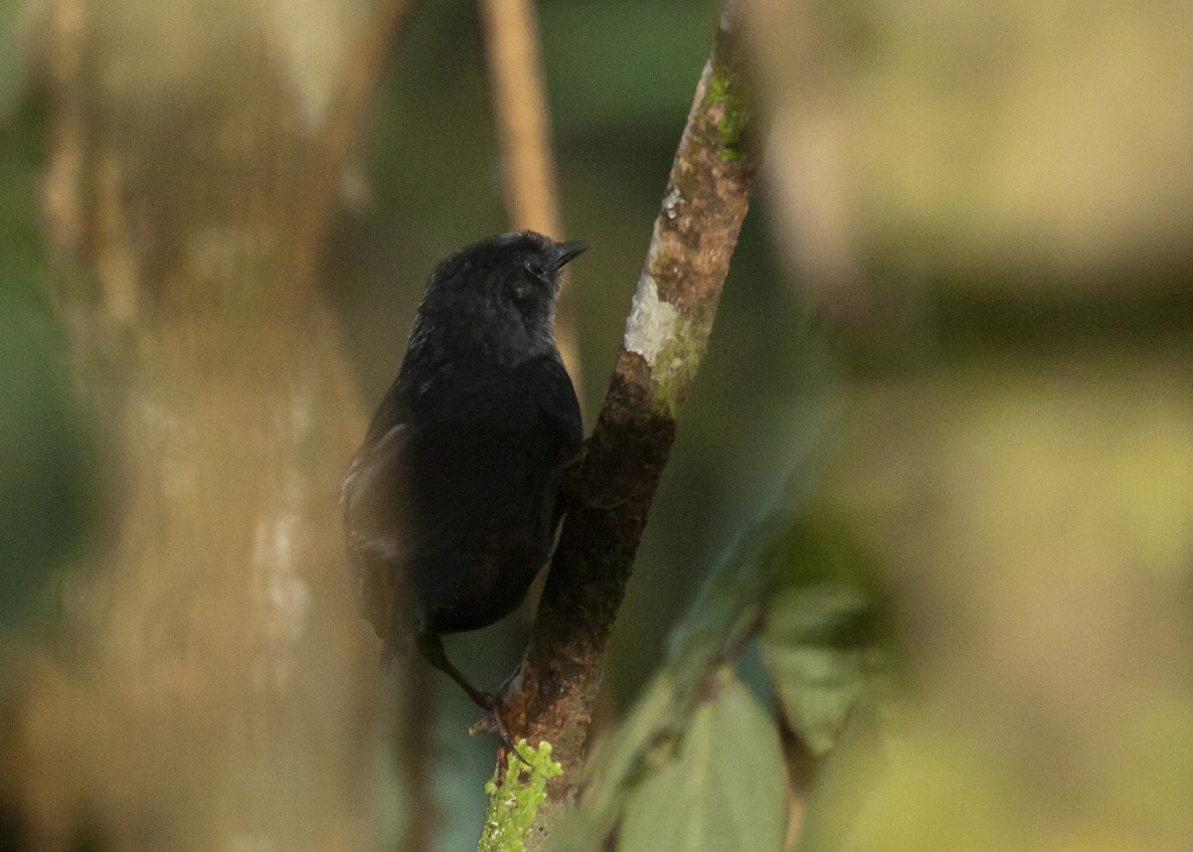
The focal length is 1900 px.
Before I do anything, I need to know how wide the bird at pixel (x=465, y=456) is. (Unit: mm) Around 42 mm
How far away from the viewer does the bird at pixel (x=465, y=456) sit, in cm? Around 38.8 cm
